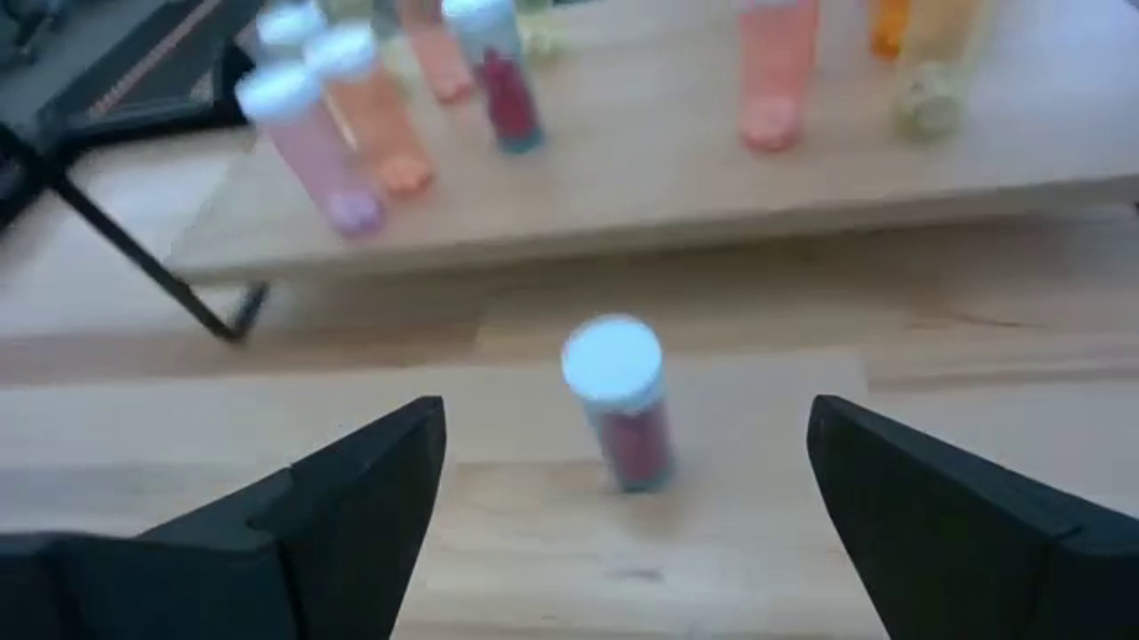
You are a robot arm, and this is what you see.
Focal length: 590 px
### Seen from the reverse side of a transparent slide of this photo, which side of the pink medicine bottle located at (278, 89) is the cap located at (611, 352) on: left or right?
Left.

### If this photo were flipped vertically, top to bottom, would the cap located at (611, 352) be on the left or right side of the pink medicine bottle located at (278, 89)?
Right.

